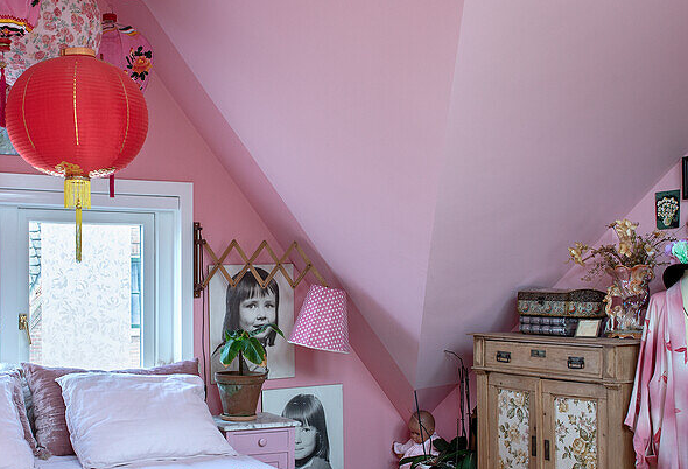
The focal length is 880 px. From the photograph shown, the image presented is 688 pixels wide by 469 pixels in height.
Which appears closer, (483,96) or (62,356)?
(483,96)

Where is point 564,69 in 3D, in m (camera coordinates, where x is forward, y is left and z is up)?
(2.99, -0.71, 0.53)

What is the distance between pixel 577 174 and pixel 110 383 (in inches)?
79.0

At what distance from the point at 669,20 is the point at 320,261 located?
193cm

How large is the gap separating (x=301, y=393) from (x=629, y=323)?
1.63 metres

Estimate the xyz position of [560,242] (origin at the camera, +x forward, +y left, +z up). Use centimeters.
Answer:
(387, -91, -4)

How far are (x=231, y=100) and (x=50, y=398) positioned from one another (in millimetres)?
1468

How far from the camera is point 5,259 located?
12.1 ft

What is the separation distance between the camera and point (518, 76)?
292cm

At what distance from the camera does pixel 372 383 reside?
182 inches

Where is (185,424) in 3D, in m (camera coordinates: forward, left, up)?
(3.37, 0.62, -0.75)

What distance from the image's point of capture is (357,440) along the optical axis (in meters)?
4.54

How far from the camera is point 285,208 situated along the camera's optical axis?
4.10 m

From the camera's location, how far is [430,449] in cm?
446

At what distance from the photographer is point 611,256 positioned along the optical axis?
11.8 feet

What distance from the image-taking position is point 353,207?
145 inches

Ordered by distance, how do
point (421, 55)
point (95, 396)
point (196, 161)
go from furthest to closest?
point (196, 161) → point (95, 396) → point (421, 55)

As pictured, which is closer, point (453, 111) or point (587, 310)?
point (453, 111)

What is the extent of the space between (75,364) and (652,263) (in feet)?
8.06

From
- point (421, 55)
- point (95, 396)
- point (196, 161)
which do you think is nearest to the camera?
point (421, 55)

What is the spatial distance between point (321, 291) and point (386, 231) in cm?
63

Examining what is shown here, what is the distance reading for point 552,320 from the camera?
3703 millimetres

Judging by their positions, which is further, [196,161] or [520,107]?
[196,161]
